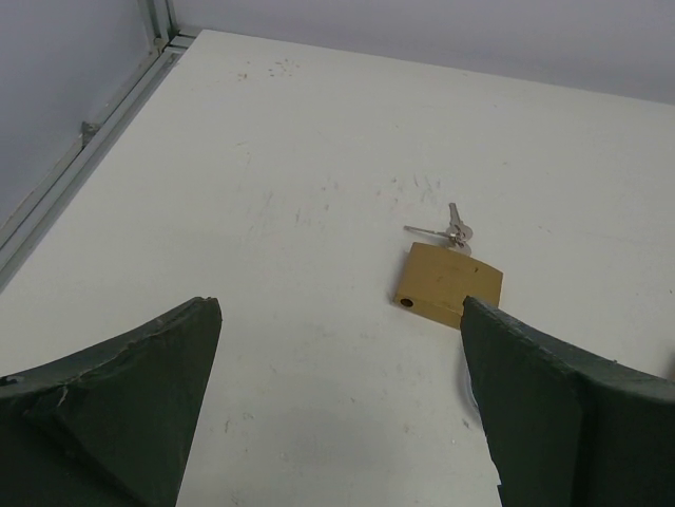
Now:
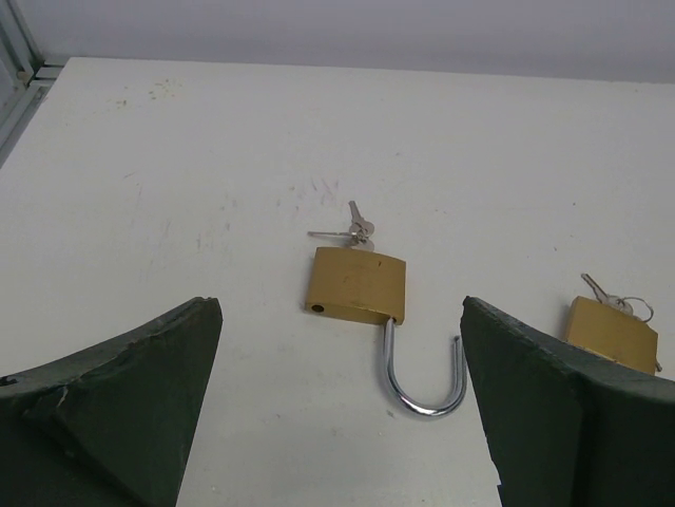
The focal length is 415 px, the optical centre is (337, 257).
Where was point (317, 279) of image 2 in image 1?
[411, 273]
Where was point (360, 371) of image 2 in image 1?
[440, 374]
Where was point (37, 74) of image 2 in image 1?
[171, 42]
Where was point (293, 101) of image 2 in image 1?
[404, 96]
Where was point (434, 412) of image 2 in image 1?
hidden
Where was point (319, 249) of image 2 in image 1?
[414, 245]
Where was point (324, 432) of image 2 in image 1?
[396, 426]
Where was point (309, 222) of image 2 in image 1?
[407, 216]
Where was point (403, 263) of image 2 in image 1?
[500, 274]
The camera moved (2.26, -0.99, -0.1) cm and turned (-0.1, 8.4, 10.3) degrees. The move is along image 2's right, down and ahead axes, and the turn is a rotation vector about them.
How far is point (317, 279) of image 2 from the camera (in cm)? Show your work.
Same point in image 1: (411, 273)
Lens distortion: small
Without the rotation = (411, 273) rotated by (0.1, -8.4, -10.3) degrees = (351, 264)
Disparity in x = 351 - 317 = 34 px
Pixels from centre = 351 - 337 = 14 px
Depth = (focal length * move right - pixels from centre * move ahead) / disparity = (415 * 2.26 - 14 * (-0.1)) / 34 = (937.9 - (-1.4)) / 34 = 939.3 / 34 = 27.6 cm
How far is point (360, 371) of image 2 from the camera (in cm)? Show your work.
Same point in image 1: (440, 374)
Lens distortion: small
Without the rotation = (440, 374) rotated by (0.1, -8.4, -10.3) degrees = (396, 356)
Disparity in x = 396 - 360 = 36 px
Pixels from centre = 396 - 337 = 59 px
Depth = (focal length * move right - pixels from centre * move ahead) / disparity = (415 * 2.26 - 59 * (-0.1)) / 36 = (937.9 - (-5.9)) / 36 = 943.8 / 36 = 26.2 cm
